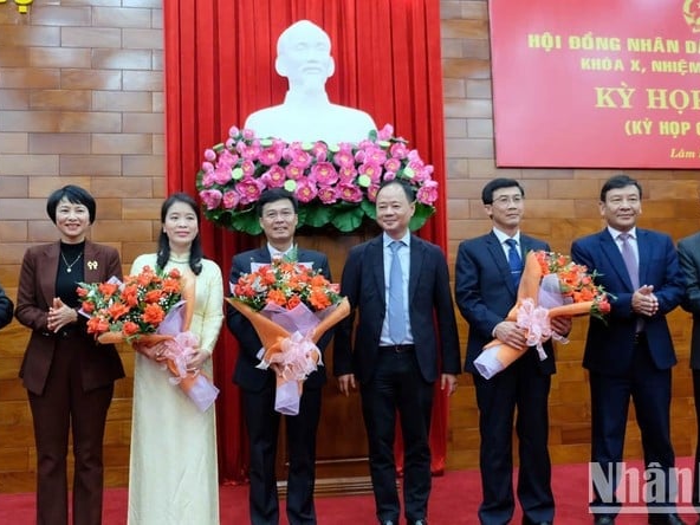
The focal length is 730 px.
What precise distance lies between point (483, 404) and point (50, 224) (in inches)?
99.5

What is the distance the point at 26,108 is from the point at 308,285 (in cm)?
234

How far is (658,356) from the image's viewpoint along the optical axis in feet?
9.79

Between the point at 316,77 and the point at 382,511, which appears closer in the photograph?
the point at 382,511

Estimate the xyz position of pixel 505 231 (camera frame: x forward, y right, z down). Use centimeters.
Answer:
(300, 63, -13)

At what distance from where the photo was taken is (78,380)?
271cm

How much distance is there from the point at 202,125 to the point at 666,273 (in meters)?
2.50

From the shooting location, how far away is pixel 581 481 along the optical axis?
153 inches

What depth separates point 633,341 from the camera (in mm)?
3006

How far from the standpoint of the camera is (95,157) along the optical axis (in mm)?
4032

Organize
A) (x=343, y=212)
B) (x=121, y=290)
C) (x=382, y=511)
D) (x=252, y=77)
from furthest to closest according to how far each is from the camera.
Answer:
(x=252, y=77) → (x=343, y=212) → (x=382, y=511) → (x=121, y=290)

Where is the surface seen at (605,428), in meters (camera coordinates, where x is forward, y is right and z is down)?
(3.05, 1.05, 0.68)

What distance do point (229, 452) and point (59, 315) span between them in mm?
1680

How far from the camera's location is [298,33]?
3892mm

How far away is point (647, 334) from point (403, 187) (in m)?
1.14

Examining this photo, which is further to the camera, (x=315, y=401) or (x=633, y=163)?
(x=633, y=163)

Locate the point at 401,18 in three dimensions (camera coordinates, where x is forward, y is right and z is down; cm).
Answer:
(438, 30, -145)

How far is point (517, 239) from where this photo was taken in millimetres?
3016

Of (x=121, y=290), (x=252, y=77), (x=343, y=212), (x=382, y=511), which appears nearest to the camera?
(x=121, y=290)

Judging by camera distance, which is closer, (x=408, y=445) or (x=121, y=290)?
(x=121, y=290)

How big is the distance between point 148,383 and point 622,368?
6.15ft

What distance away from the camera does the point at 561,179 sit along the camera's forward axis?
452 centimetres

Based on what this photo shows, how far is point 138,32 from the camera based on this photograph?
4.12 metres
